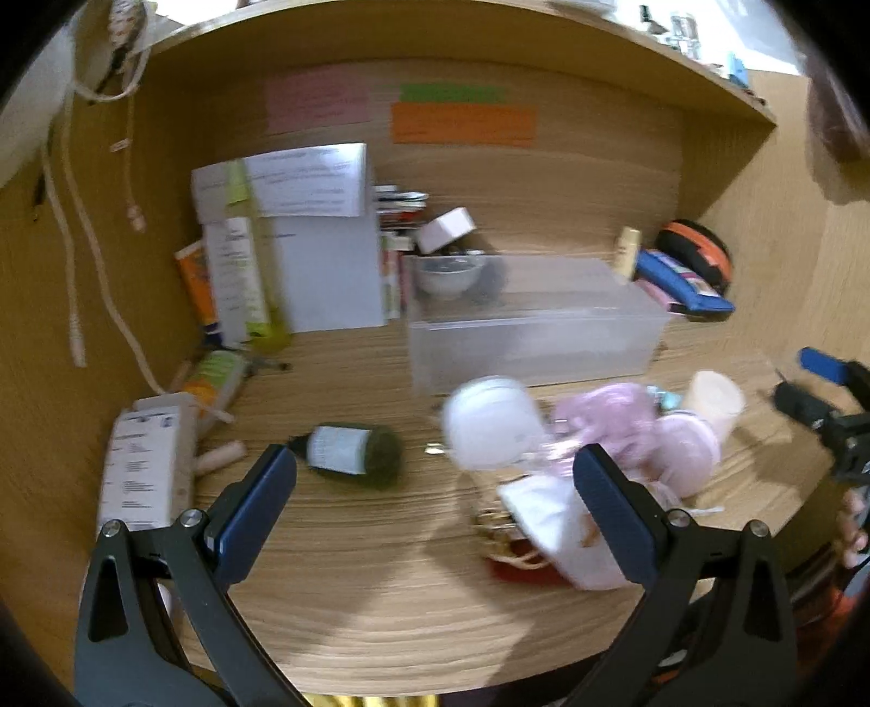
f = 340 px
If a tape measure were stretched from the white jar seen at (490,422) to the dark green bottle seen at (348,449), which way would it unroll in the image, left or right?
left
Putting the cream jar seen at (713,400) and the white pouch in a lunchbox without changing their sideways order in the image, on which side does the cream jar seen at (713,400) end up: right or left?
right
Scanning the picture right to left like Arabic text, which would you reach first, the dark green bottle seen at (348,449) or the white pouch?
the white pouch
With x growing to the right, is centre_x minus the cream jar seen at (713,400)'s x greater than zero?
no
